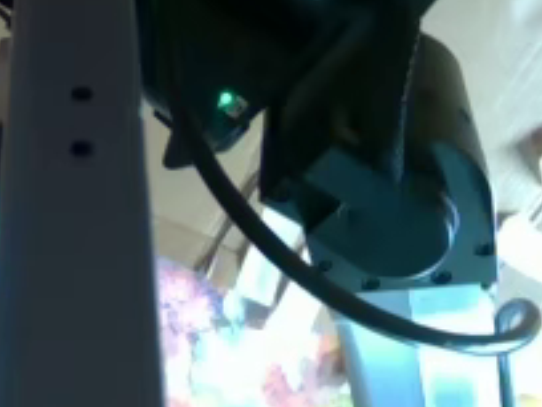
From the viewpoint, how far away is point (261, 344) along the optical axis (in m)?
1.15

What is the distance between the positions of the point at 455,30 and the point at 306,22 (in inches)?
30.65

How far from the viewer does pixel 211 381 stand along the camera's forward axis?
1168mm

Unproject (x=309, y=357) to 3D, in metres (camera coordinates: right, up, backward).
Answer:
(0.044, -0.201, -1.171)

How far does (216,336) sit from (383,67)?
91.5cm

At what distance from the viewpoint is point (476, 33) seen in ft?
3.29

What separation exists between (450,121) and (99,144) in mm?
201

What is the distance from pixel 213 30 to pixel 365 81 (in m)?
0.04

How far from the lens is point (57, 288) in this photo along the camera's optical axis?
78 mm

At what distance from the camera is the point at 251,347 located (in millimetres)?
1153

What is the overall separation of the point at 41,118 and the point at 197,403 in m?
1.13

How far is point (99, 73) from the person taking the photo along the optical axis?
0.321 feet

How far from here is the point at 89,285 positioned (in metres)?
0.08

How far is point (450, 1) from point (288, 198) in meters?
0.77

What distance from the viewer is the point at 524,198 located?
110.2cm

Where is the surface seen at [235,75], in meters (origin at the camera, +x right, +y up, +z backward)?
(-0.011, 0.037, -0.251)

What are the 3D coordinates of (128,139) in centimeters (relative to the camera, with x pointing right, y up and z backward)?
(-1.5, 0.7, -9.2)

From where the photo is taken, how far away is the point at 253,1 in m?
0.25
